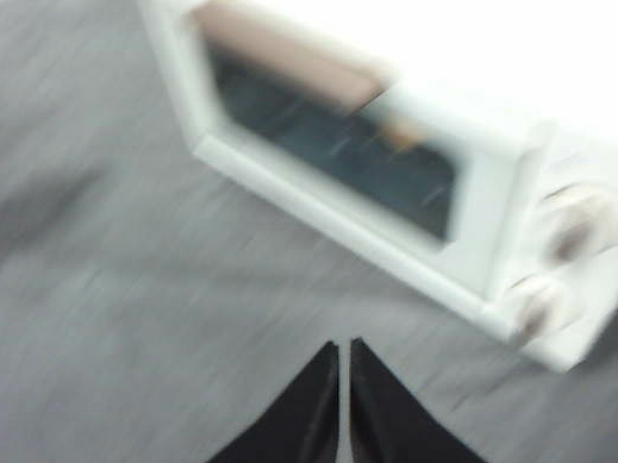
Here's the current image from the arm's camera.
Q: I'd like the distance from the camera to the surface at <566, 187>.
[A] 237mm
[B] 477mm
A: [A] 237mm
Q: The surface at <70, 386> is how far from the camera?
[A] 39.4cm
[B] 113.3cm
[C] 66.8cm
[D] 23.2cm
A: [A] 39.4cm
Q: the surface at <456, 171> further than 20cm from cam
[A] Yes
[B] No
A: [A] Yes
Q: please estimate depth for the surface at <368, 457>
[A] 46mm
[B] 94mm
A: [B] 94mm
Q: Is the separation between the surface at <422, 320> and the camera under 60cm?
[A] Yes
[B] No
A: [A] Yes
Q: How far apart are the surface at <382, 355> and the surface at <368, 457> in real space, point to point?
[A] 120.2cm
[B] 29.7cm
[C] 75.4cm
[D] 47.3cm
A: [B] 29.7cm
